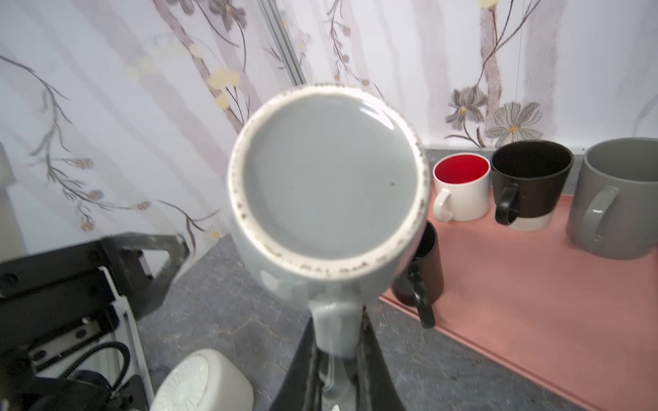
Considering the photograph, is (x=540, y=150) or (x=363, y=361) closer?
(x=363, y=361)

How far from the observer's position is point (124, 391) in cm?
39.2

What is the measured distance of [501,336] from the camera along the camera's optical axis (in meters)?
0.27

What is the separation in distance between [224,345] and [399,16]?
2.324ft

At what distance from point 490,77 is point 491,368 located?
19.31 inches

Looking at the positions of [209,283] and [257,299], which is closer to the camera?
[257,299]

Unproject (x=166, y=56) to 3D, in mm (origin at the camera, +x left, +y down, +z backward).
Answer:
(406, -312, -548)

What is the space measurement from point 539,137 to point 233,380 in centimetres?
67.4

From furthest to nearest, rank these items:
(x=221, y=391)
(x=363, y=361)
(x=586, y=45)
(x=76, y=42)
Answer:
(x=76, y=42), (x=586, y=45), (x=221, y=391), (x=363, y=361)

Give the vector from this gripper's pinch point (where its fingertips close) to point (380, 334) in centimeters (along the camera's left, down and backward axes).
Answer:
(-6.1, 12.7, -22.7)

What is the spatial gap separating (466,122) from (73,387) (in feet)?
2.59

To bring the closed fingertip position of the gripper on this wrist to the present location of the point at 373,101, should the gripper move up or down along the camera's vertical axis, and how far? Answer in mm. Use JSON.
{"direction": "up", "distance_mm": 82}

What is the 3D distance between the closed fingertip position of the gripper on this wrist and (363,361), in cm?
3.2

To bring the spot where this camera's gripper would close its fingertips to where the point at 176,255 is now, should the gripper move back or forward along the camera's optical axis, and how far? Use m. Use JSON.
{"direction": "forward", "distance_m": 0.068}

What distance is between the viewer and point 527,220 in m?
0.33

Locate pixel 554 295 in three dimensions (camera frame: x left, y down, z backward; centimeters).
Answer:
(-26.0, 11.1, -27.9)

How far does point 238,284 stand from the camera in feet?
1.63

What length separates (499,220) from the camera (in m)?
0.31

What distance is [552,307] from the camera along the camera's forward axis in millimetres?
272

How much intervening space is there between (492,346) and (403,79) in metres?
0.55

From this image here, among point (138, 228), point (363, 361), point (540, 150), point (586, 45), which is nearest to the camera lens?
point (363, 361)

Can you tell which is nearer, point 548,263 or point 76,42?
point 548,263

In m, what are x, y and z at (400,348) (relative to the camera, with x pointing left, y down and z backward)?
(-0.081, 0.183, -0.300)

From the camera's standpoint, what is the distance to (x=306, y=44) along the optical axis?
2.305ft

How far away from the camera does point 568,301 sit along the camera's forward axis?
10.62 inches

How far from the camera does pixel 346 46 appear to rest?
63.4 centimetres
